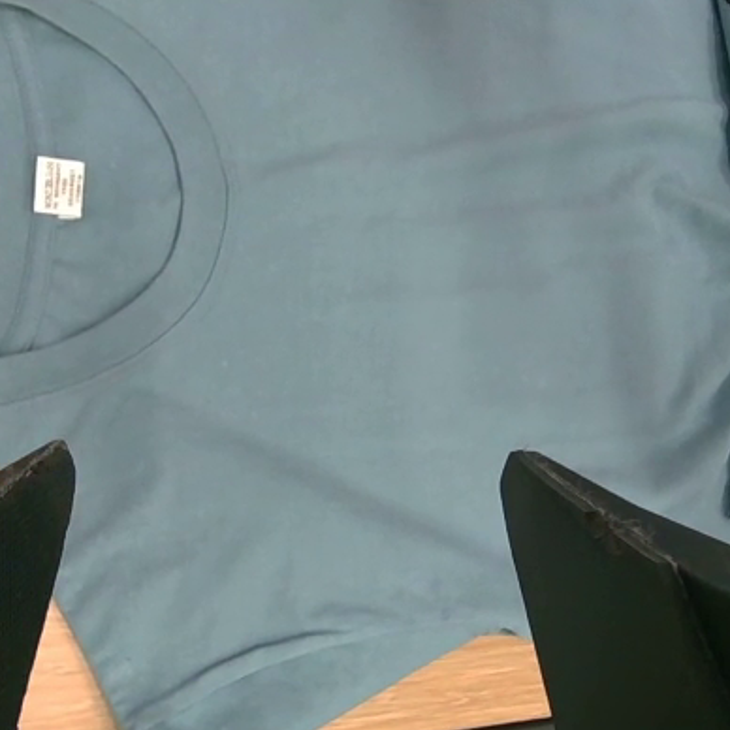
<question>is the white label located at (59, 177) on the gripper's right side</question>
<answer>Nope.</answer>
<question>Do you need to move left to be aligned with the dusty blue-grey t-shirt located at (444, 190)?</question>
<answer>Nope.</answer>
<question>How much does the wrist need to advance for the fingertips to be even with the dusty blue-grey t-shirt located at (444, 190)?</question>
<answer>Roughly 0.268 meters ahead of the tips.</answer>
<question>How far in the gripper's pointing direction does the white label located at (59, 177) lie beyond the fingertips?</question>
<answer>About 0.198 meters, forward only.</answer>
